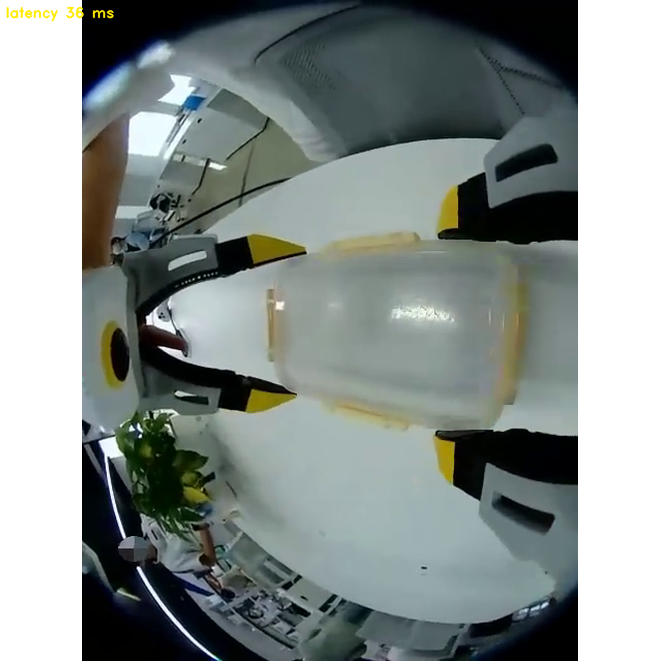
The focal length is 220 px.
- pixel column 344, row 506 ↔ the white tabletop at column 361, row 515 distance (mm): 30
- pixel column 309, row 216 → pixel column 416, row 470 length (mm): 309
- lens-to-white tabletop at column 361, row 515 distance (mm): 239
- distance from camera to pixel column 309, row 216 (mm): 228
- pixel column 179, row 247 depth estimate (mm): 95
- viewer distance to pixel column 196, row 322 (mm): 443
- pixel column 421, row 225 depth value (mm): 164
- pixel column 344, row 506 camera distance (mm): 254
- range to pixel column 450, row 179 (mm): 140
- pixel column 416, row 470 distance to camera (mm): 190
